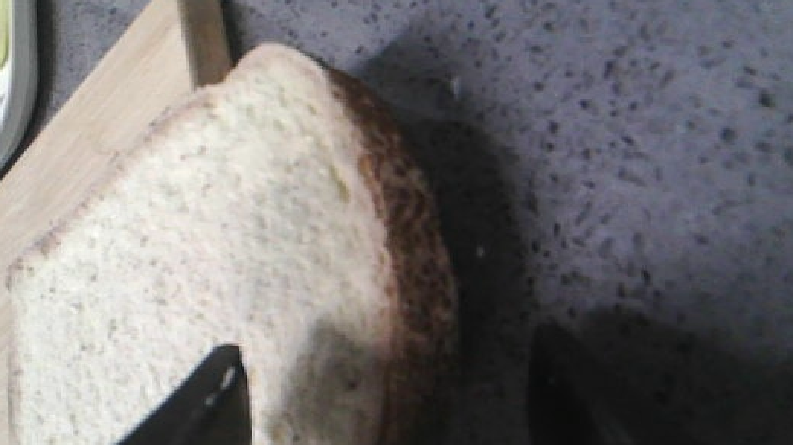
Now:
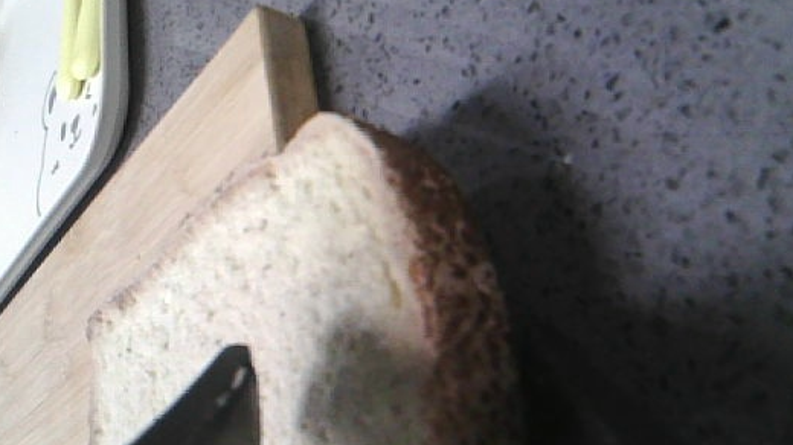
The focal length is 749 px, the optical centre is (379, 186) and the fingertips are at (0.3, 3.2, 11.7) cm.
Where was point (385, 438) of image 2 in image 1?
[335, 308]
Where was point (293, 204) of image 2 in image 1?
[234, 128]
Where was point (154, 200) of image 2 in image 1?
[68, 166]
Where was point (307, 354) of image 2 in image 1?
[252, 255]
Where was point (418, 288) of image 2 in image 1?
[367, 180]
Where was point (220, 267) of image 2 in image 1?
[154, 195]
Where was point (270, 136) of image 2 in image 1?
[188, 88]
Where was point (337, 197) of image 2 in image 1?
[281, 116]
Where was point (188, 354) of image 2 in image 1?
[120, 279]
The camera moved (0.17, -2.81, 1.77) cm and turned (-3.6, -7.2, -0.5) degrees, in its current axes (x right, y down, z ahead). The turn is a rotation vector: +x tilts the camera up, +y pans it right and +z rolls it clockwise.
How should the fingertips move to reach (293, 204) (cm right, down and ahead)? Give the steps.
Match in image 1: (234, 128)
Lens distortion: small
With the camera's turn undone = (234, 128) rotated by (3.6, 7.2, 0.5) degrees = (330, 81)
Shift in y = 81 - 204 = -123 px
Pixels from centre = 81 - 186 = -105 px
Depth = (focal length · move down - pixels from centre · move ahead) / shift = (749 · (-2.81) - (-105) · 1.77) / (-123) = (-2104.69 - (-185.85)) / (-123) = -1918.84 / (-123) = 15.6 cm
Right of the camera = (x - centre x) · depth / focal length = (293 - 379) · 15.6 / 749 = -1.8 cm
Down from the camera = (y - centre y) · depth / focal length = (204 - 186) · 15.6 / 749 = 0.4 cm
Offset = (right, down, depth) - fingertips = (-1.8, 0.4, 15.6) - (0.3, 3.2, 11.7) = (-2.1, -2.8, 3.9) cm
Between the fingers? no
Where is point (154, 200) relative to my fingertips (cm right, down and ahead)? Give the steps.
Match in image 1: (68, 166)
Lens distortion: small
With the camera's turn undone = (68, 166) rotated by (3.6, 7.2, 0.5) degrees = (173, 118)
Shift in y = 118 - 200 = -82 px
Pixels from centre = 118 - 186 = -68 px
Depth = (focal length · move down - pixels from centre · move ahead) / shift = (749 · (-2.81) - (-68) · 1.77) / (-82) = (-2104.69 - (-120.36)) / (-82) = -1984.33 / (-82) = 24.2 cm
Right of the camera = (x - centre x) · depth / focal length = (154 - 379) · 24.2 / 749 = -7.3 cm
Down from the camera = (y - centre y) · depth / focal length = (200 - 186) · 24.2 / 749 = 0.5 cm
Offset = (right, down, depth) - fingertips = (-7.3, 0.5, 24.2) - (0.3, 3.2, 11.7) = (-7.6, -2.7, 12.5) cm
Between the fingers? no
